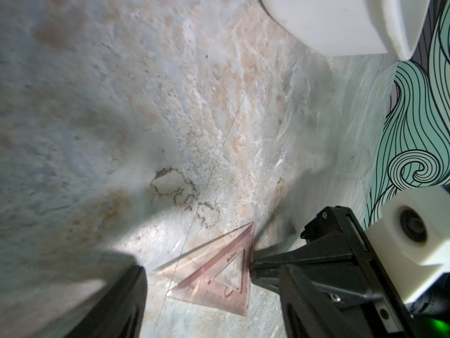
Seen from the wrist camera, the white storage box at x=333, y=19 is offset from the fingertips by 0.065 metres to the right.
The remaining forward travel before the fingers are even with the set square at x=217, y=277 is 0.031 metres.
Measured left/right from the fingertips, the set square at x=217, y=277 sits 0.004 metres to the right.
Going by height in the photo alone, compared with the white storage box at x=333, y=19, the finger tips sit lower.
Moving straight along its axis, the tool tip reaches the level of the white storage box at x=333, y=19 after 0.065 metres.
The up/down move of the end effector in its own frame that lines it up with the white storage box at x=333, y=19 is 0.103 metres up.
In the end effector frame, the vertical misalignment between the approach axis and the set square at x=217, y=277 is 0.046 metres down.
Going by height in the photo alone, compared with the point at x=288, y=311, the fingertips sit higher.
